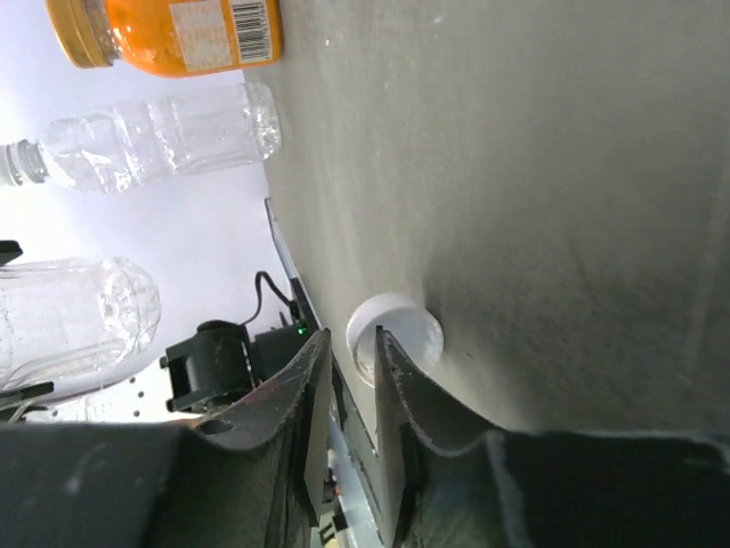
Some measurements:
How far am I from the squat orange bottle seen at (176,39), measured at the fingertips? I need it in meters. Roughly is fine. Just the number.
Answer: 0.20
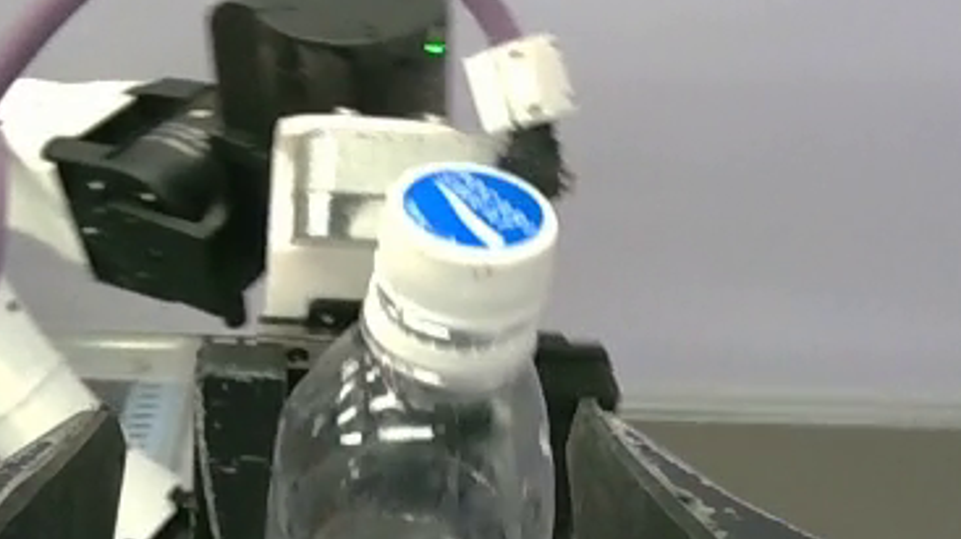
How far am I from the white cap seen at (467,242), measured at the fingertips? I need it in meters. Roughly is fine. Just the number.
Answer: 0.04
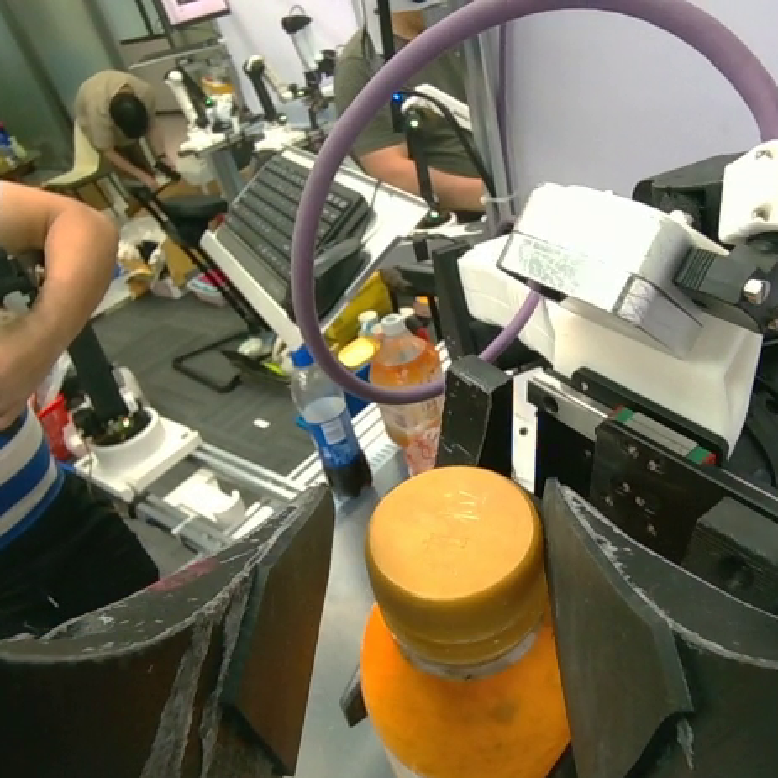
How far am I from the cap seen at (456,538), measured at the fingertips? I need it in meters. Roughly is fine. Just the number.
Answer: 0.01
